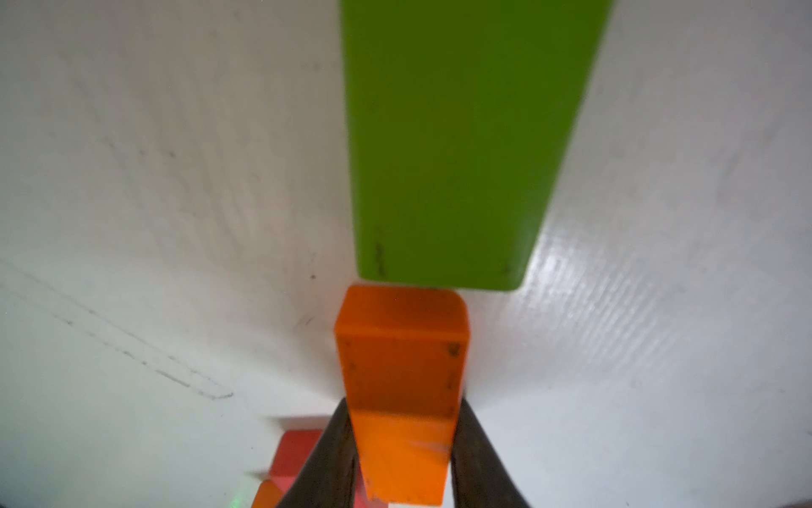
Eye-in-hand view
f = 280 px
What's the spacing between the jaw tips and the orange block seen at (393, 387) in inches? 1.2
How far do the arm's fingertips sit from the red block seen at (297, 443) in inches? 1.8
